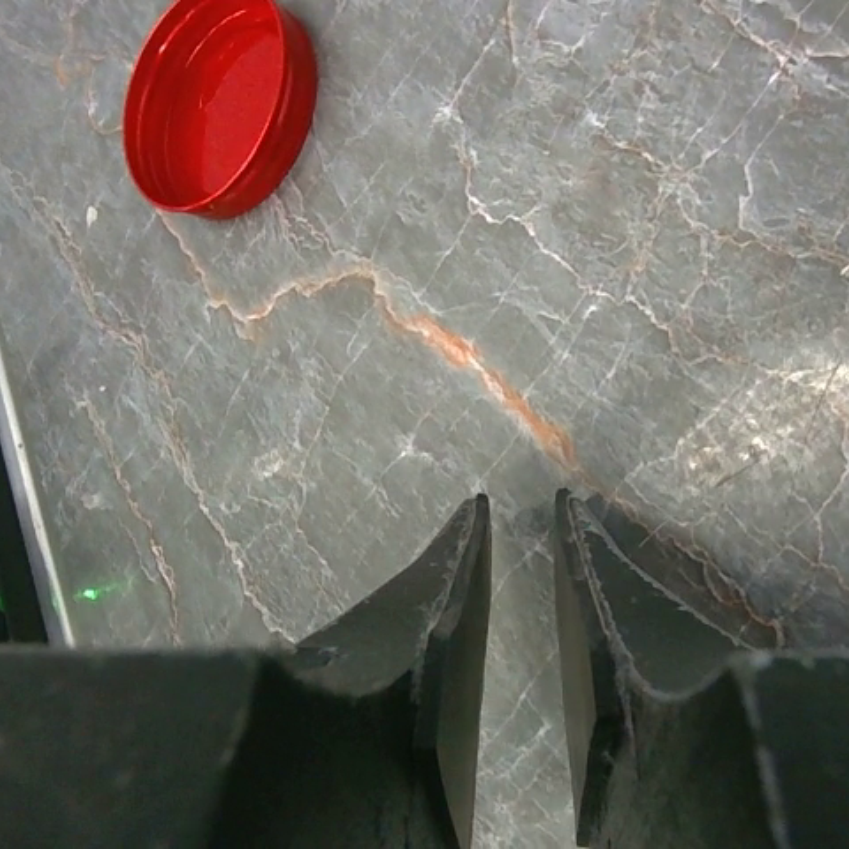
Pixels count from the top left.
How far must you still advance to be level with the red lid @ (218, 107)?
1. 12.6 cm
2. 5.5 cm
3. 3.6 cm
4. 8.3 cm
1
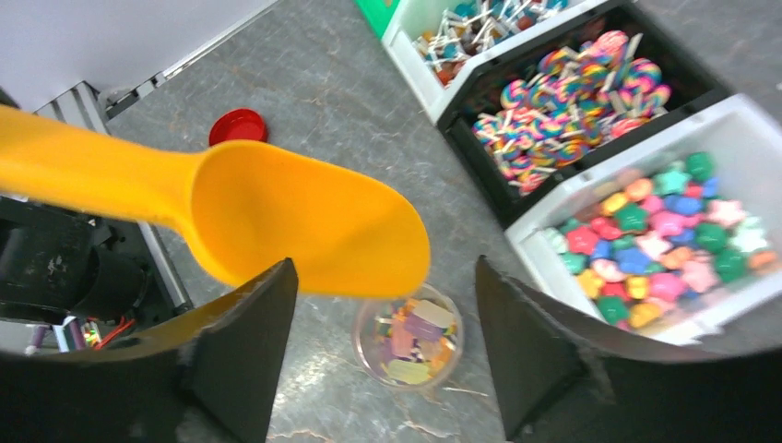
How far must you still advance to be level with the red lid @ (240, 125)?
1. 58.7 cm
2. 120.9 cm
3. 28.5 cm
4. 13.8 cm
3
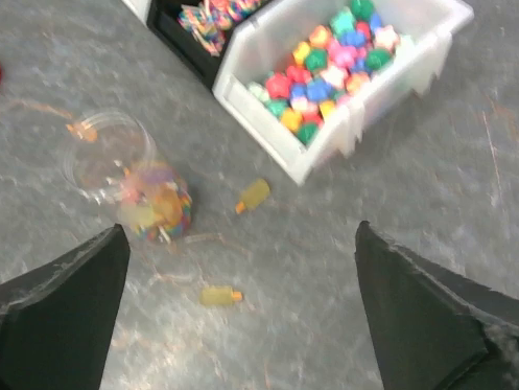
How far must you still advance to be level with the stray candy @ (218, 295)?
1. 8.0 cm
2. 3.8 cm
1
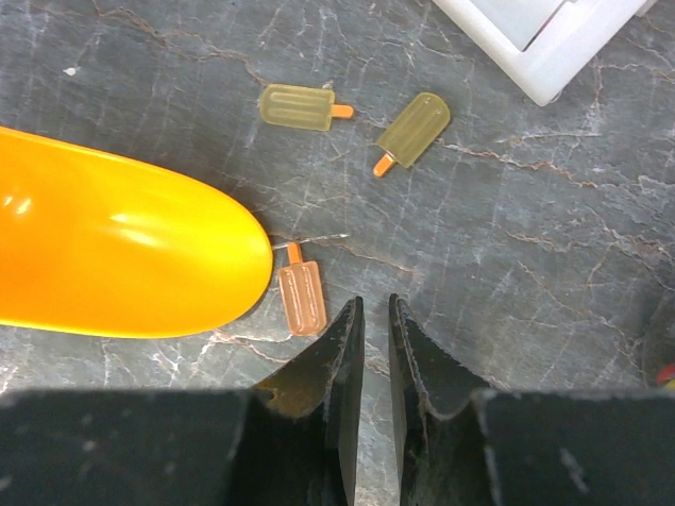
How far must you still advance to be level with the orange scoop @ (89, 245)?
1.5 cm
